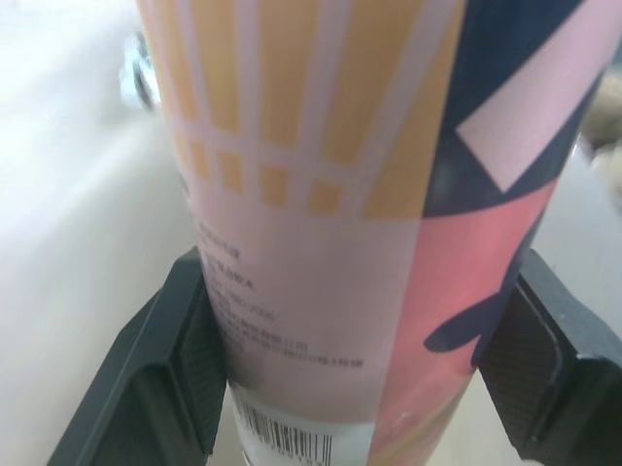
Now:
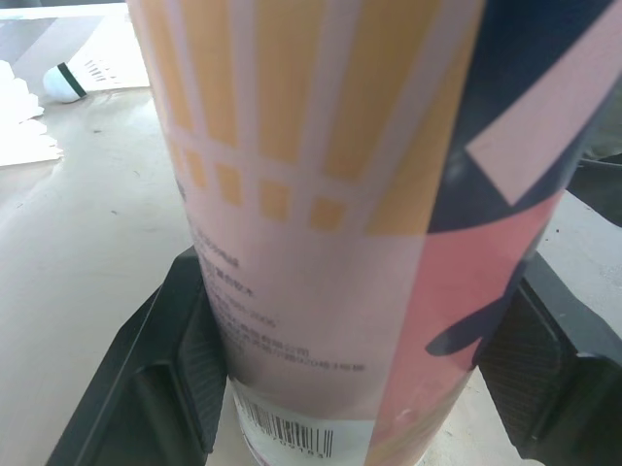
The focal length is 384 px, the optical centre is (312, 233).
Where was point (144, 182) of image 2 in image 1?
hidden
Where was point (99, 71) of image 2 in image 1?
hidden
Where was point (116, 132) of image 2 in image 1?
hidden
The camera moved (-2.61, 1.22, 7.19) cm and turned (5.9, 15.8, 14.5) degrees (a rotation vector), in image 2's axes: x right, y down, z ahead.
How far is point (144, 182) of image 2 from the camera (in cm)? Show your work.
Same point in image 1: hidden, so can't triangulate
Estimated depth ≈ 18.5 cm
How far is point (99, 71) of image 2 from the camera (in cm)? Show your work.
Same point in image 1: hidden, so can't triangulate
Estimated depth ≈ 25.7 cm
